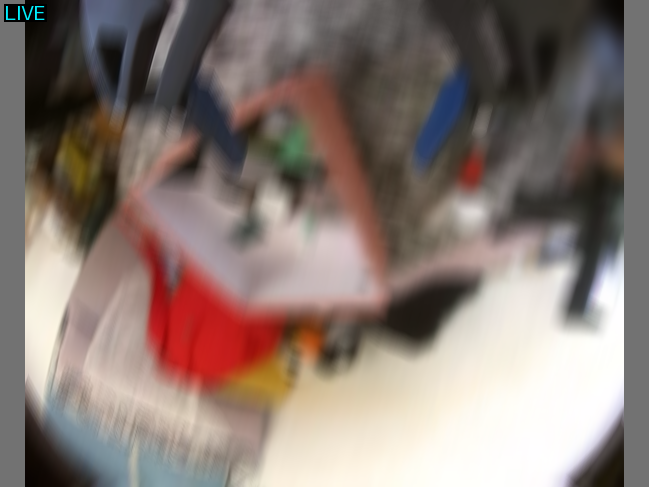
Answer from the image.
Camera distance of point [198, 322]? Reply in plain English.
In camera coordinates, point [198, 322] has a depth of 51.7 cm.
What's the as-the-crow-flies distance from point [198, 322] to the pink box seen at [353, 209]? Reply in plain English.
The distance from point [198, 322] to the pink box seen at [353, 209] is 54.4 cm.
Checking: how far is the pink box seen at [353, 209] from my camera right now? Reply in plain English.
The pink box seen at [353, 209] is at a depth of 23.9 cm.
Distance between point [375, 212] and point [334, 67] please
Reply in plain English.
Going straight from point [375, 212] to point [334, 67] covers 24.4 cm.
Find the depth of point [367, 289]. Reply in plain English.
Relative to the camera, point [367, 289] sits at a depth of 39.1 cm.
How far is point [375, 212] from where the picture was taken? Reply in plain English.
Point [375, 212] appears at a camera distance of 38.9 cm.
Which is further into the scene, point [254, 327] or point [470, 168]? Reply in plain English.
Checking point [254, 327] against point [470, 168], the farther from the camera turns out to be point [254, 327].
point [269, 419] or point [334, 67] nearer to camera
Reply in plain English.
Out of point [269, 419] and point [334, 67], closest to the camera is point [334, 67].
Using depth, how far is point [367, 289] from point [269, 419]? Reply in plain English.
Taking depth into account, point [367, 289] and point [269, 419] are 82.9 cm apart.
